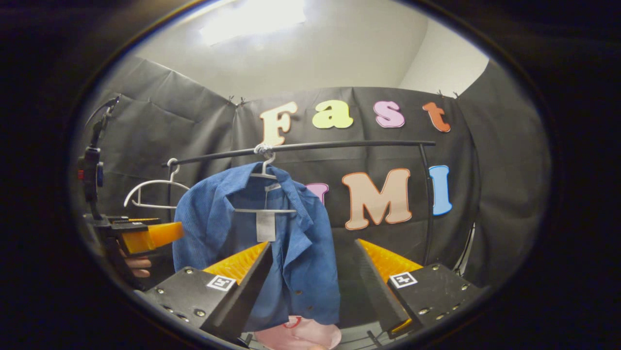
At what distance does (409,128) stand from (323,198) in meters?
0.700

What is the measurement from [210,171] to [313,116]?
0.712m

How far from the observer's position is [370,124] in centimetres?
81.0

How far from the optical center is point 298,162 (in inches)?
31.97

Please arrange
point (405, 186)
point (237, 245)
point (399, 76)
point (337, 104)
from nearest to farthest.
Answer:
point (237, 245) → point (405, 186) → point (337, 104) → point (399, 76)

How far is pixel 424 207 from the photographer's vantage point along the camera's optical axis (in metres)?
0.643

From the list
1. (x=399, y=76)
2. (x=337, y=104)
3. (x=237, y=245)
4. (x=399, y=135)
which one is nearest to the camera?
(x=237, y=245)

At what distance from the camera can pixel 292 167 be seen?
2.664ft

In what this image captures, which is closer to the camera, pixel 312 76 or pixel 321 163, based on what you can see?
pixel 321 163

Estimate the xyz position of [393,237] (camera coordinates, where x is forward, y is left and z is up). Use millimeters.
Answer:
(652, -414, -336)

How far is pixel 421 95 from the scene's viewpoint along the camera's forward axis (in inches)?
31.13

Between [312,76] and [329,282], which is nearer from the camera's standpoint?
[329,282]

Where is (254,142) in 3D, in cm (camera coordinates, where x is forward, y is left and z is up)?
(90.8, 35.6, 26.3)

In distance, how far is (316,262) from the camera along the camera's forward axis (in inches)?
14.69

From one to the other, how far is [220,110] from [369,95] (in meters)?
1.055

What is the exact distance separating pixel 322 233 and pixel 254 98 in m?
1.414

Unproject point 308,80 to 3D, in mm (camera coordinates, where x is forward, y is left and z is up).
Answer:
(1719, 36, 1509)

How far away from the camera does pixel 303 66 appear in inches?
57.01

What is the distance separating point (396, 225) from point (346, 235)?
0.853ft

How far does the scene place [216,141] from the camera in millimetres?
807

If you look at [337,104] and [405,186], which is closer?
[405,186]

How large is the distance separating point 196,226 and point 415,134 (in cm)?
106.2

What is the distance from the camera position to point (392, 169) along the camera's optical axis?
28.00 inches
